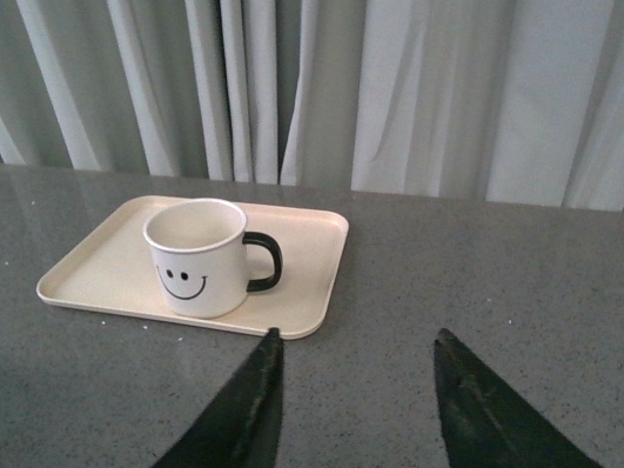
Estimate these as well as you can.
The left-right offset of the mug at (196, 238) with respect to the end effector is 5.4in to the left.
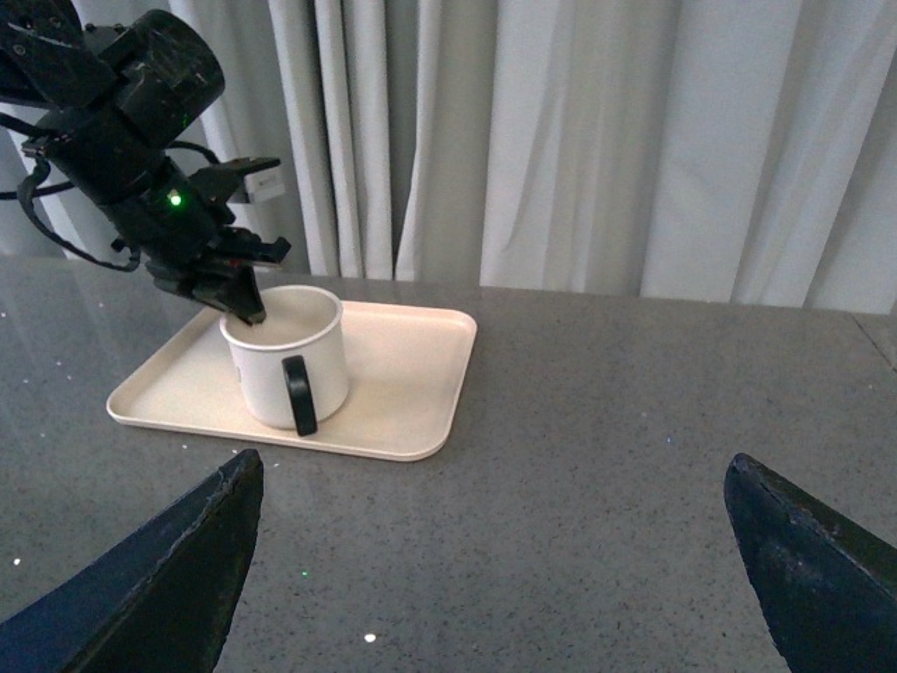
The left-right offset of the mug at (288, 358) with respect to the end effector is 5.0in to the left.
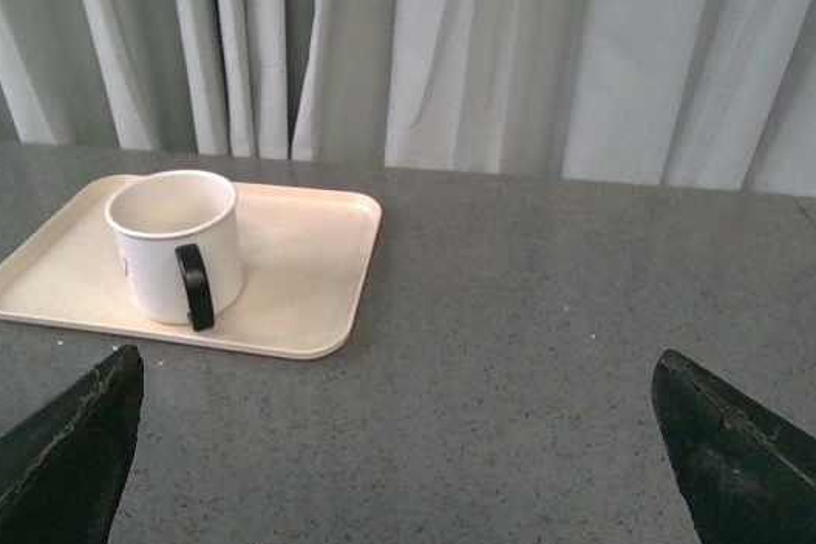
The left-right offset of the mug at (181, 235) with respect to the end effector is 4.7in to the left.
